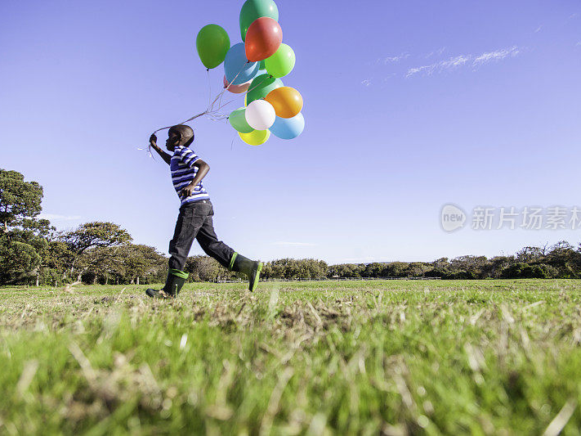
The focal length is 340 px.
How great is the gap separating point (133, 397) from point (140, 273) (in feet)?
157

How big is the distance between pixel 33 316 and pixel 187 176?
7.89 ft

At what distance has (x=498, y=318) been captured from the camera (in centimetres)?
211

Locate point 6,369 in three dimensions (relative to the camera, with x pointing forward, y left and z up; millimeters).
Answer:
(1218, 1014, -539)

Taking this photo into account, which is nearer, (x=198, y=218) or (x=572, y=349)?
(x=572, y=349)

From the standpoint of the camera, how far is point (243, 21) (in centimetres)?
592

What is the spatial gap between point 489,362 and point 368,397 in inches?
21.9

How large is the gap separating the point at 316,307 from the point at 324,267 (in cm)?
6311

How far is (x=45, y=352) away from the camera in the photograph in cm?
132

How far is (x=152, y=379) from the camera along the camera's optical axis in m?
1.02

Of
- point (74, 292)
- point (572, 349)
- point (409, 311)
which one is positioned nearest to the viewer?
point (572, 349)

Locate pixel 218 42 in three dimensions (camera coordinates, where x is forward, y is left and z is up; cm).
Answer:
(593, 126, 307)

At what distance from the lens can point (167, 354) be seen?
1389mm

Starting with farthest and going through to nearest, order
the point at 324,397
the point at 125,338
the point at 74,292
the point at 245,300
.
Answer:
the point at 74,292, the point at 245,300, the point at 125,338, the point at 324,397

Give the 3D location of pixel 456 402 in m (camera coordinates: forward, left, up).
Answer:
(0.89, -0.44, -0.49)

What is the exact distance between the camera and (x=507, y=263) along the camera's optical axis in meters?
50.3

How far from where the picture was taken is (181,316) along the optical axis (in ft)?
7.59

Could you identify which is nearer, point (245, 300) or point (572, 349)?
point (572, 349)

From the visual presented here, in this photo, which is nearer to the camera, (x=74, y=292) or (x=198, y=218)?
(x=198, y=218)

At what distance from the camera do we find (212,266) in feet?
165

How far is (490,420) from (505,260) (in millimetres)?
59767

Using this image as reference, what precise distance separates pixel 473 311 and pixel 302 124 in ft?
15.5

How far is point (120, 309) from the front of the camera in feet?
8.34
